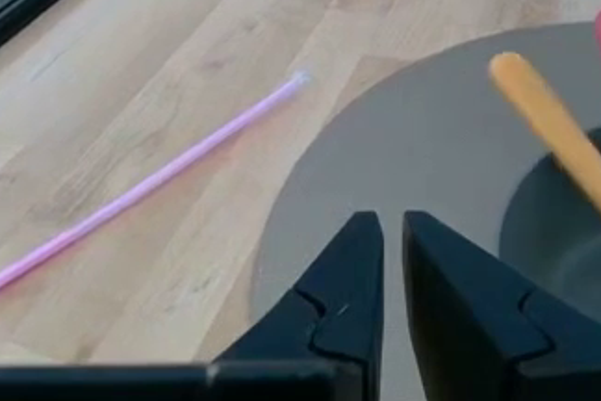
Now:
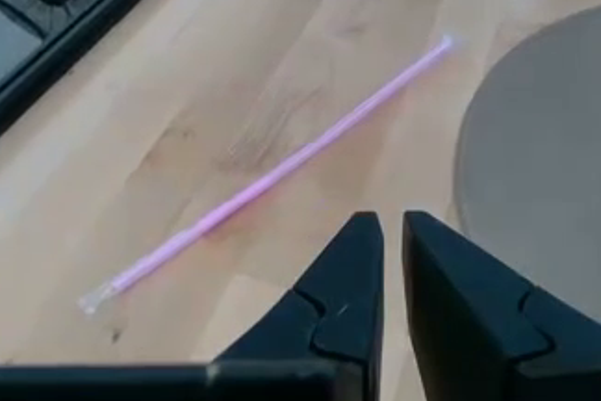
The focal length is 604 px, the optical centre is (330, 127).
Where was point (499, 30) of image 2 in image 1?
[358, 67]
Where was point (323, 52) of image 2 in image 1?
[175, 90]
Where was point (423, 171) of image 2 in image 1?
[229, 229]
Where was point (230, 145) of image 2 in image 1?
[51, 193]
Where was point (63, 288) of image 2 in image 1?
out of view
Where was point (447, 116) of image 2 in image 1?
[274, 165]
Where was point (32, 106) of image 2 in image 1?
out of view
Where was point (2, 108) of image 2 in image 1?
out of view
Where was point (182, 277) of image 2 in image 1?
out of view
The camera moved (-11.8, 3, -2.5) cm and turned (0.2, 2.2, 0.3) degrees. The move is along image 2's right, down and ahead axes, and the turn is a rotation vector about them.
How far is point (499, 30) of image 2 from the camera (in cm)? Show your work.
Match in image 1: (358, 67)
Lens distortion: small
With the camera's turn undone = (358, 67) rotated by (-0.2, -2.2, -0.3) degrees = (334, 69)
Parallax in x = 334 - 499 = -165 px
Pixels from centre = 334 - 330 = 4 px
Depth = (focal length * move right - pixels from centre * move ahead) / parallax = (604 * (-11.8) - 4 * (-2.5)) / (-165) = (-7127.2 - (-10)) / (-165) = -7117.2 / (-165) = 43.1 cm
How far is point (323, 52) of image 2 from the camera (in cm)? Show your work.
Match in image 1: (175, 90)
Lens distortion: small
With the camera's turn undone = (175, 90) rotated by (-0.2, -2.2, -0.3) degrees = (150, 93)
Parallax in x = 150 - 323 = -173 px
Pixels from centre = 150 - 330 = -180 px
Depth = (focal length * move right - pixels from centre * move ahead) / parallax = (604 * (-11.8) - (-180) * (-2.5)) / (-173) = (-7127.2 - 450) / (-173) = -7577.2 / (-173) = 43.8 cm
